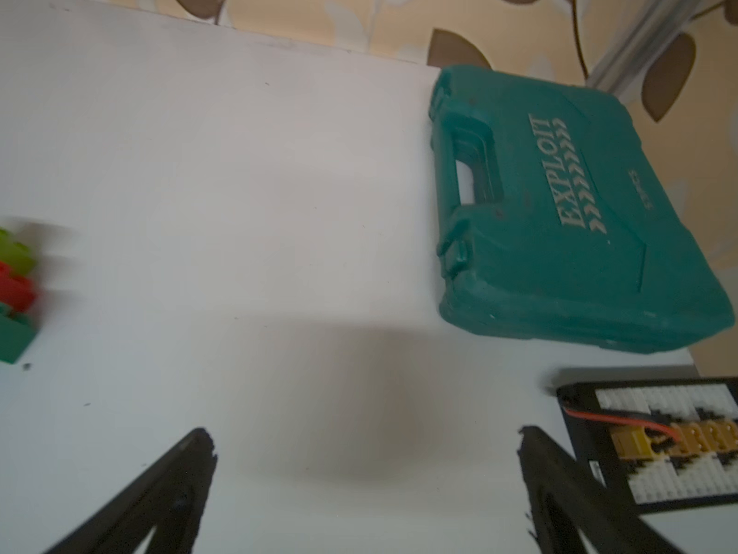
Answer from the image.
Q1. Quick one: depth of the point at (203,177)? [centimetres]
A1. 26.4 cm

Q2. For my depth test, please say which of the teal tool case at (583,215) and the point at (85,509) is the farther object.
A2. The teal tool case at (583,215)

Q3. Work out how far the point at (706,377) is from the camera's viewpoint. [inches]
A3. 9.2 in

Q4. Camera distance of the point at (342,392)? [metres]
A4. 0.201 m

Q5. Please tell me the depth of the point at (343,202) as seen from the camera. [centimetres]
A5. 27.6 cm

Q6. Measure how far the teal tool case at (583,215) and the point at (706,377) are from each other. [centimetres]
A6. 13.9 cm

